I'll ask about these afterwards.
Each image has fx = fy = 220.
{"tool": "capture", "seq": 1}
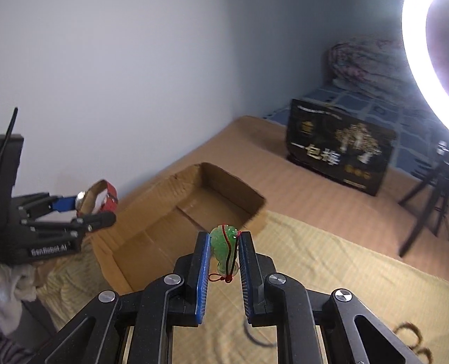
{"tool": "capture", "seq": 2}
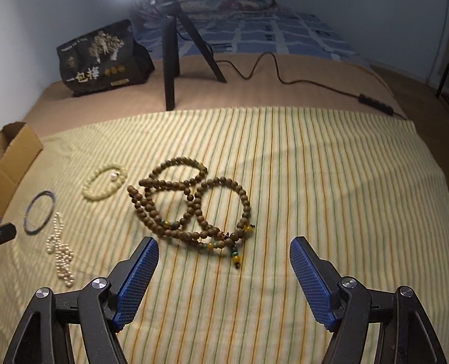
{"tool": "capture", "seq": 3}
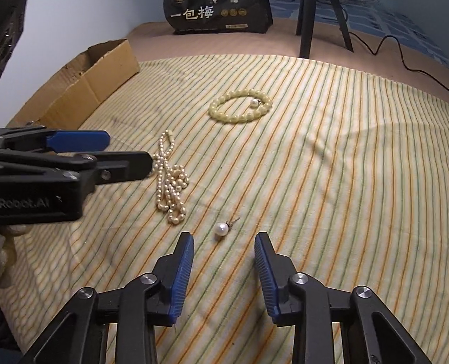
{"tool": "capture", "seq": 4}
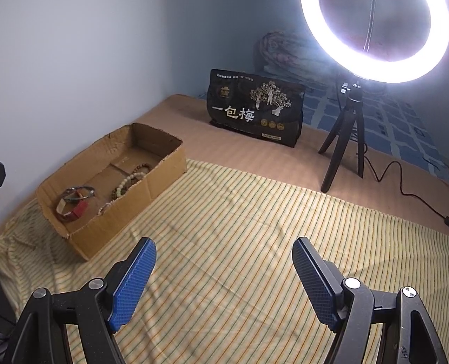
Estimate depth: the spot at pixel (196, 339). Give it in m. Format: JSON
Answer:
{"result_m": 0.19}
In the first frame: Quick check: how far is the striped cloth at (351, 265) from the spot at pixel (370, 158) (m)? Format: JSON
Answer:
{"result_m": 0.20}
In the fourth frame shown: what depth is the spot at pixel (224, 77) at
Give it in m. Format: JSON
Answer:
{"result_m": 0.47}
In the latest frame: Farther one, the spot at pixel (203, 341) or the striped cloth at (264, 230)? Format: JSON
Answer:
{"result": "striped cloth at (264, 230)"}
